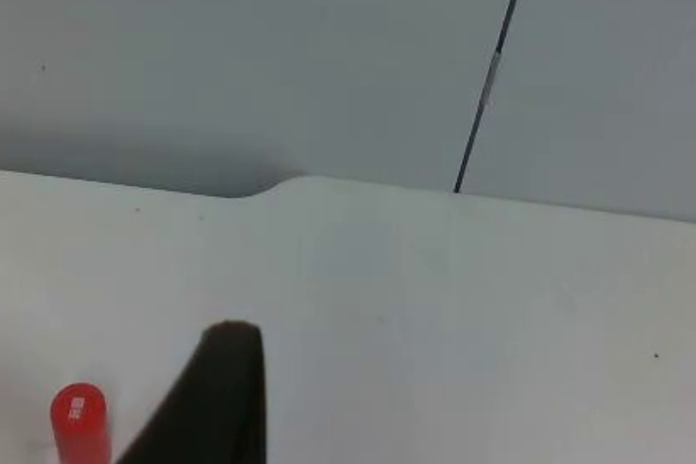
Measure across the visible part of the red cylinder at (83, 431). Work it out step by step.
Physical span: about 2.9 cm
Opposite edges: (54, 436), (109, 427)
Span in the image = sqrt((109 - 54)^2 + (436 - 427)^2) = 56 px
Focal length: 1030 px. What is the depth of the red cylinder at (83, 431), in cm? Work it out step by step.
Distance = focal length * physical span / span in the image = 1030 * 2.9 / 56 = 53.3 cm
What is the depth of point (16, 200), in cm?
71.9
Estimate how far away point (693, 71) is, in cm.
63.3
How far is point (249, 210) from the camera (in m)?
0.728
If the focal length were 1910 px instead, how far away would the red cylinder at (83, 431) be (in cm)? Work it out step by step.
Distance = focal length * physical span / span in the image = 1910 * 2.9 / 56 = 98.9 cm
